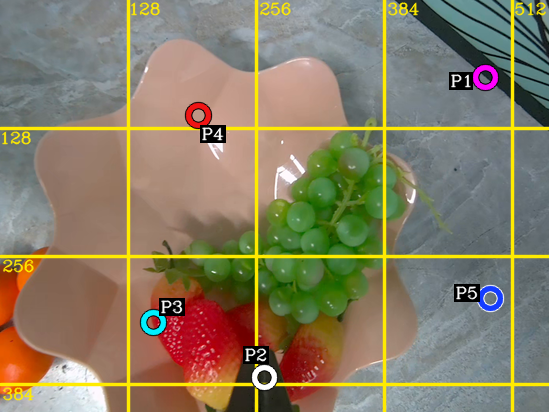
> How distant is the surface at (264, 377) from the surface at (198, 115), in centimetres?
About 17.2 cm
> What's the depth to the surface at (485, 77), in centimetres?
About 29.8 cm
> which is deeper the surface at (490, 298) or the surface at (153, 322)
The surface at (490, 298)
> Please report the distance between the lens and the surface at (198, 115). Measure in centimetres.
About 19.7 cm
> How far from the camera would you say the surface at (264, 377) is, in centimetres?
About 8.0 cm
